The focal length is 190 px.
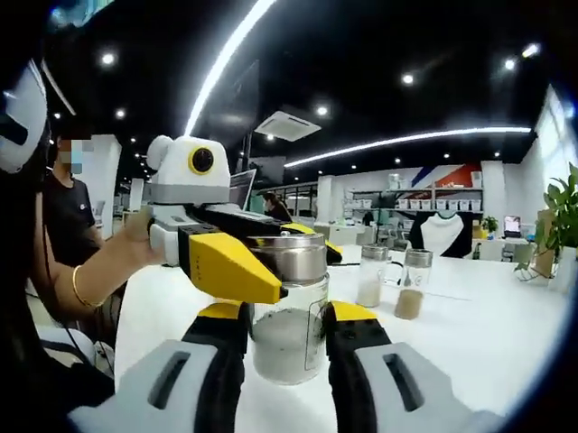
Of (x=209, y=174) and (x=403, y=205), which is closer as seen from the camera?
(x=209, y=174)

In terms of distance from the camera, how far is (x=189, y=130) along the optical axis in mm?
3305

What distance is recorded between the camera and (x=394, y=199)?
11.122ft

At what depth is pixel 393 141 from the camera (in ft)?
10.925

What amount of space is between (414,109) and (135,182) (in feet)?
27.696

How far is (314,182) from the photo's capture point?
562.8cm

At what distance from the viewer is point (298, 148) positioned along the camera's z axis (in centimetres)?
479.2

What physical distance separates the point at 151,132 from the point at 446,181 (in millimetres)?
7406

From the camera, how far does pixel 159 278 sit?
37.9 centimetres

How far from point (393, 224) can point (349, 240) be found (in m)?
1.779

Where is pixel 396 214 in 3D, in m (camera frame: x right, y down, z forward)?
(3.006, -0.065, 4.586)

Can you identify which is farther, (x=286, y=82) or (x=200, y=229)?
(x=286, y=82)

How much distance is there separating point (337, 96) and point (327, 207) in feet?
11.129

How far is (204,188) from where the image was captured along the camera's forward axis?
162mm

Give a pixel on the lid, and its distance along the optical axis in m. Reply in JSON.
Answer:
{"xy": [291, 257], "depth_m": 0.082}

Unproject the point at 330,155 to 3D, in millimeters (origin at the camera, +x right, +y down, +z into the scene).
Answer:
(1163, -1597, 4721)

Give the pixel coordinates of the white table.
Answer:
[470, 335]

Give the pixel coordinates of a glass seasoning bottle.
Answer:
(289, 338)

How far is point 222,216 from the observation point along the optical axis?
0.505 ft

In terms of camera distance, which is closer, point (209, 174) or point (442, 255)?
point (209, 174)
